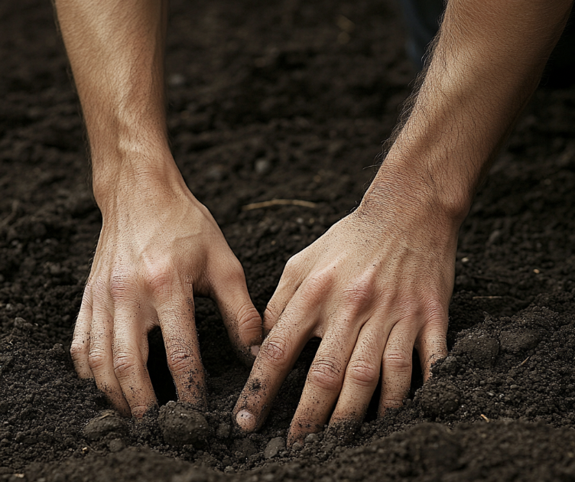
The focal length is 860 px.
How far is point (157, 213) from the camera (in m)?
0.460
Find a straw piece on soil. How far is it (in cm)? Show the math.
Pixel: (278, 203)
Edge pixels: (242, 206), (316, 203)
Span in the image = √((316 - 242)² + (206 - 203)²) = 74 px
Actual span ≈ 5.3 cm
Distance from the camera = focal length × actual span / span in the image = 860 × 5.3 / 74 = 61.6 cm
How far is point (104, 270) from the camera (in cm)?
45.2
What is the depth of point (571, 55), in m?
0.717
